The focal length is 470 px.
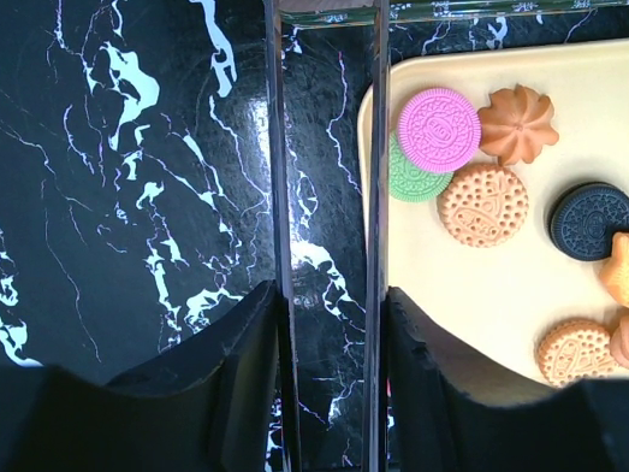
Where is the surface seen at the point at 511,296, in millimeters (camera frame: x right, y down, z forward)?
(123, 38, 286)

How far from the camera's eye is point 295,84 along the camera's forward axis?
0.26m

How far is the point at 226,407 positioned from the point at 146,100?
236mm

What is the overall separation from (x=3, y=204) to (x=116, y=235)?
0.236ft

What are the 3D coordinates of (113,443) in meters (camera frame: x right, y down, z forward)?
(-0.018, 0.019, 0.044)

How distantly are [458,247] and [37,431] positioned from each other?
0.875ft

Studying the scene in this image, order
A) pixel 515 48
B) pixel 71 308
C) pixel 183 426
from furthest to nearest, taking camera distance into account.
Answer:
1. pixel 71 308
2. pixel 515 48
3. pixel 183 426

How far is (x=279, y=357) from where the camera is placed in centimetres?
13.1

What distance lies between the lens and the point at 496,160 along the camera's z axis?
259 millimetres

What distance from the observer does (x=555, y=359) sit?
0.940 ft

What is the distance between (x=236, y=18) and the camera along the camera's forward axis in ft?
0.81

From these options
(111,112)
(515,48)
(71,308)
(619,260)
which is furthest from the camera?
(71,308)

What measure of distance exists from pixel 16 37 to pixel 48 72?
23mm

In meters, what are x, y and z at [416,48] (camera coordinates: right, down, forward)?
(0.054, -0.099, 0.245)

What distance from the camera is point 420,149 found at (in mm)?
241

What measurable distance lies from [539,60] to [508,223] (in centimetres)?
8.8

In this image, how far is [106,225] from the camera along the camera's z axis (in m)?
0.30

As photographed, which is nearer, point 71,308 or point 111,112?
point 111,112

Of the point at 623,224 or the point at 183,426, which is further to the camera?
the point at 623,224

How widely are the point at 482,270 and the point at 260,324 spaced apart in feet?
0.69

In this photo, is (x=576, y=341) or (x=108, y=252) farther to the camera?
(x=108, y=252)

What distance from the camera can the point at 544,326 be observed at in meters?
0.29

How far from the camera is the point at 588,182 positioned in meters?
0.26
